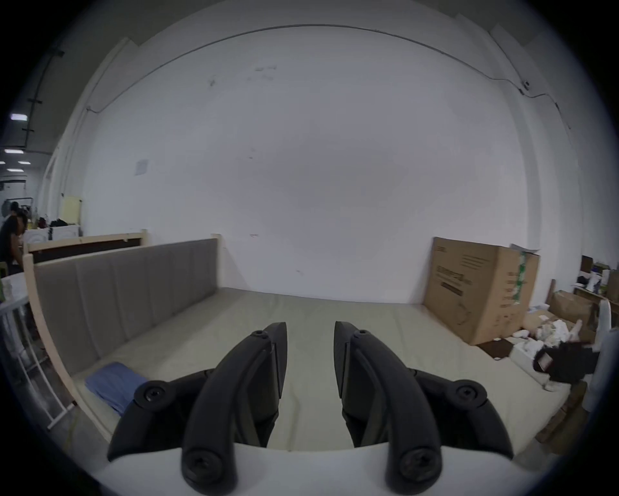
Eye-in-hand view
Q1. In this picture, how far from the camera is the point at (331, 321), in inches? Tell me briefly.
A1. Estimated at 35.2 inches.

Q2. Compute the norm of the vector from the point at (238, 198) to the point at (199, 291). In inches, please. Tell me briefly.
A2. Best guess: 26.5 inches.

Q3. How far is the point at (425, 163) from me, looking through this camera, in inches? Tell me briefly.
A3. Maybe 42.3 inches.

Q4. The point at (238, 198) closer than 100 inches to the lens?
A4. yes

